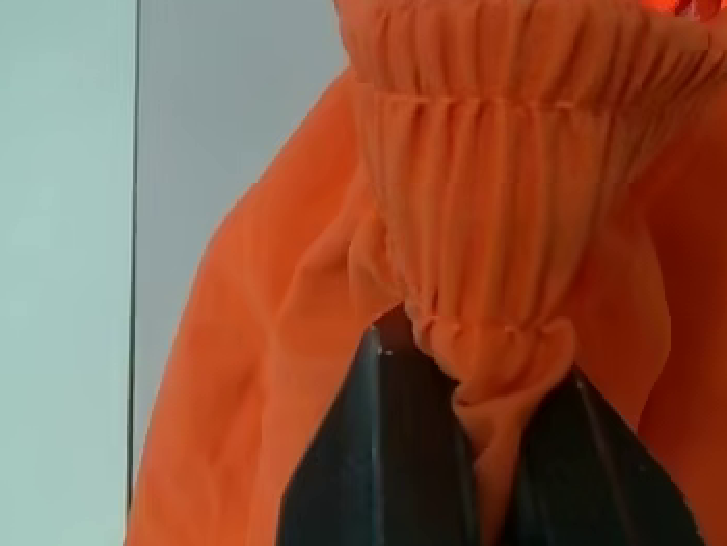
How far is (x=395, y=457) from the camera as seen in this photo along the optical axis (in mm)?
64

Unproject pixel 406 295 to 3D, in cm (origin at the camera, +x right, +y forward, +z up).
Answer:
(0.4, 7.3, -0.2)

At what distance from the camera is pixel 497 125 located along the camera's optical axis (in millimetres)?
62

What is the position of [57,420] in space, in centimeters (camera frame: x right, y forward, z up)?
(-12.4, 33.2, -6.0)

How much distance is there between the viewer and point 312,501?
6.4 centimetres

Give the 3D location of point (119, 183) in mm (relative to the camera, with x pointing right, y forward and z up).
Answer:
(-111, 376, 41)

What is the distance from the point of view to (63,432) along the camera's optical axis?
1.073 feet

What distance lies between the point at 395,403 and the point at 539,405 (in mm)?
12

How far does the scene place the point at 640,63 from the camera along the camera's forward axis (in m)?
0.061

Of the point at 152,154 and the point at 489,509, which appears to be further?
the point at 152,154

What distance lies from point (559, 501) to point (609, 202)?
2.4cm

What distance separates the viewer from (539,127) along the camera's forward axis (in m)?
0.062

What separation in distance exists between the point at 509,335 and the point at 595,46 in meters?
0.024

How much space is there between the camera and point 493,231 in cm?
6.5

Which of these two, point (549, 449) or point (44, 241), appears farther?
point (44, 241)

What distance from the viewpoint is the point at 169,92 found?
0.388 meters

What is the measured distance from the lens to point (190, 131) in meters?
0.370

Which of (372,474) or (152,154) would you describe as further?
(152,154)

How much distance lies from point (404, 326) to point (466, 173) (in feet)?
0.059
